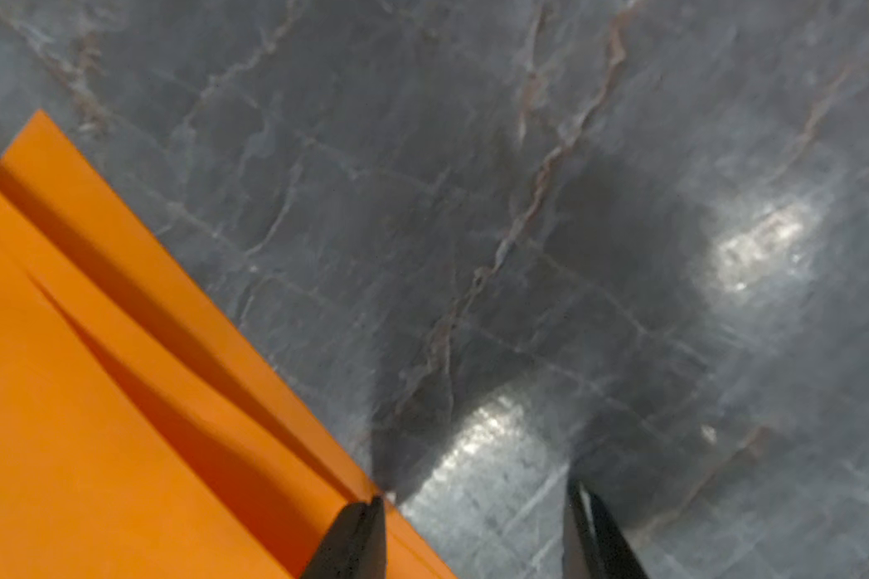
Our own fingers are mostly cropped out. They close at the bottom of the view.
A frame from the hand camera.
right shift needed to reach the orange sheet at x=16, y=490?
=> nope
Report the distance the orange sheet lies ahead of the fingertips along the gripper's heading. In cm, please. Number only.
=> 2.0
